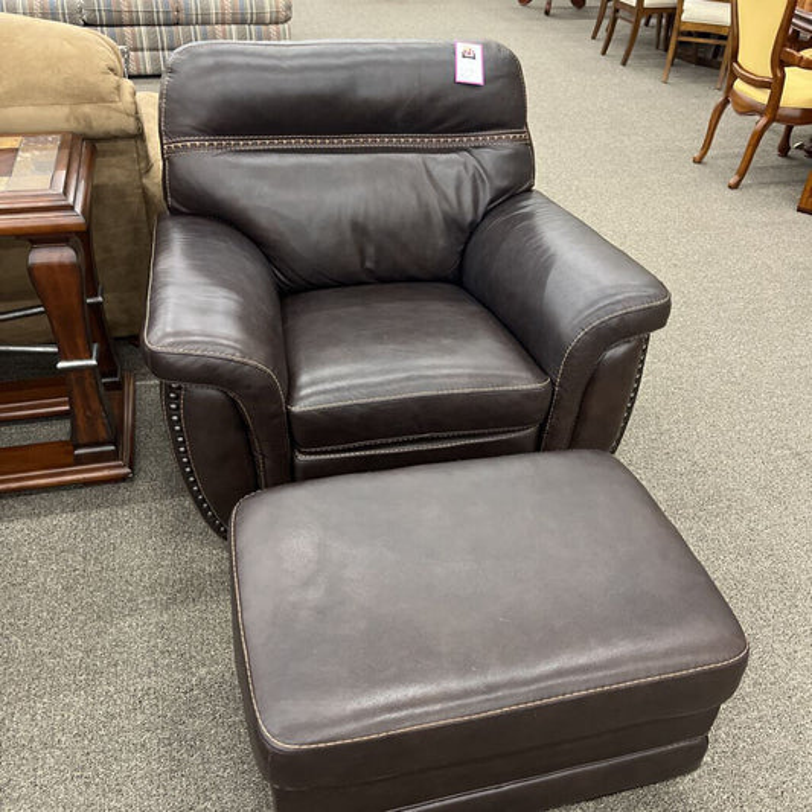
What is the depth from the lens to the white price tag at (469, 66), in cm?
188.3
